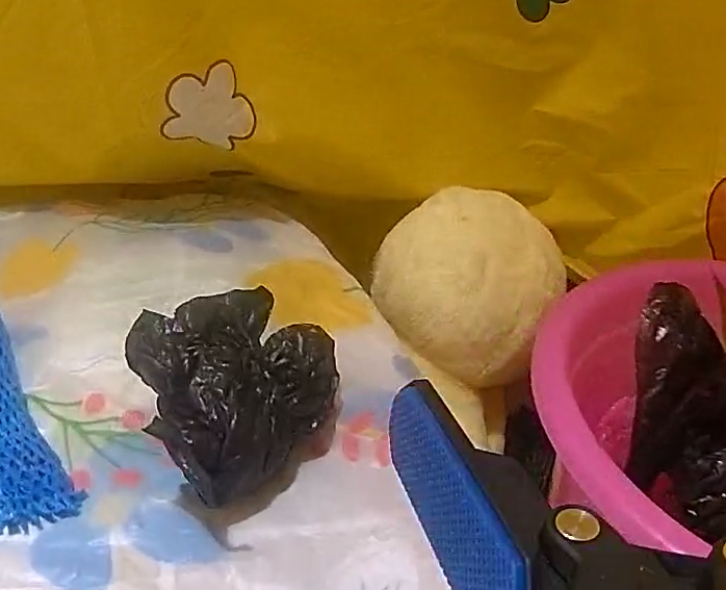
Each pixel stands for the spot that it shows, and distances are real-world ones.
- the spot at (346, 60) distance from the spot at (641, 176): 0.287 m
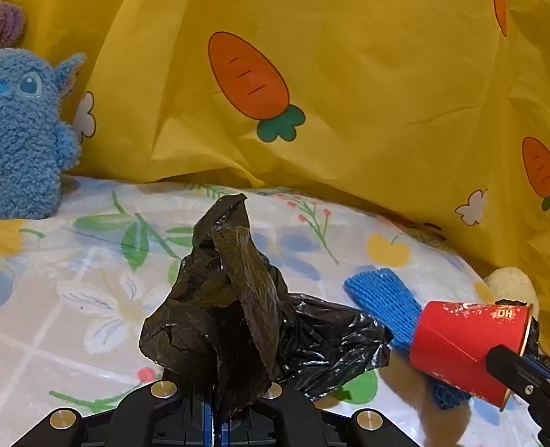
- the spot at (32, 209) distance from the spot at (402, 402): 0.370 m
